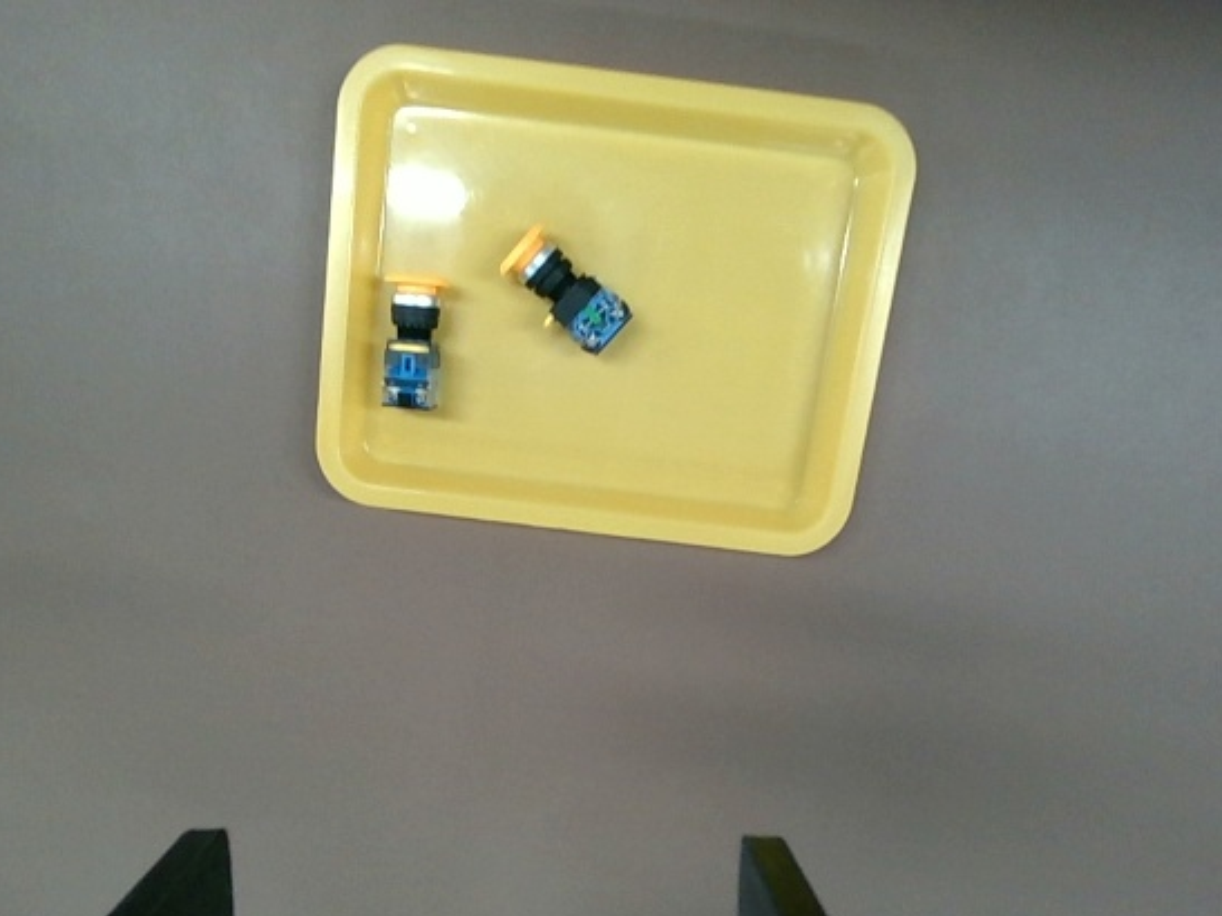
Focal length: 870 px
The yellow tray is approximately 335 mm in width.
From where the picture was taken, the yellow tray is about 525 mm away.
